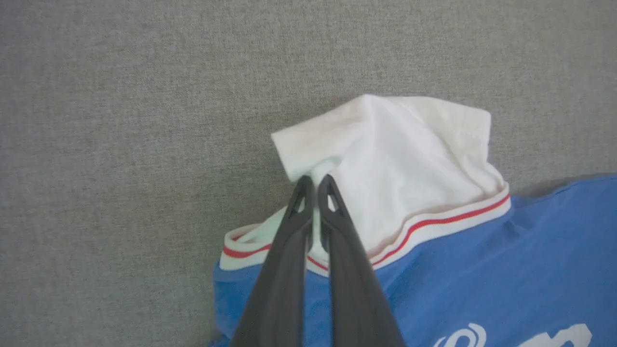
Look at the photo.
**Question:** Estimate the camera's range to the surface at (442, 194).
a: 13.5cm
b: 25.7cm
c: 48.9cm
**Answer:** a: 13.5cm

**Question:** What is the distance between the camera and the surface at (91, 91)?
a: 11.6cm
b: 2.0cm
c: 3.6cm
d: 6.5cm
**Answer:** a: 11.6cm

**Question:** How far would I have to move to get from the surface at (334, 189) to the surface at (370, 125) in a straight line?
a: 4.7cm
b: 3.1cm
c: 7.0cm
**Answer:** a: 4.7cm

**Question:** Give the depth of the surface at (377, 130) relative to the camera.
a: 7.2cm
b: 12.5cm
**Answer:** b: 12.5cm

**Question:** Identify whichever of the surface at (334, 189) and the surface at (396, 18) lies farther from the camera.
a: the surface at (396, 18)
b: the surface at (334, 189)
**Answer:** a: the surface at (396, 18)

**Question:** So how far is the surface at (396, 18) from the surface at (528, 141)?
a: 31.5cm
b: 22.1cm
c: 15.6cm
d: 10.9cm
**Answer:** d: 10.9cm

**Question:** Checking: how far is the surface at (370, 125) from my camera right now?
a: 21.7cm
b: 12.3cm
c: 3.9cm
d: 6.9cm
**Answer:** b: 12.3cm

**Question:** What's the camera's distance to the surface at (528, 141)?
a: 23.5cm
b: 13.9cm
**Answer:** b: 13.9cm

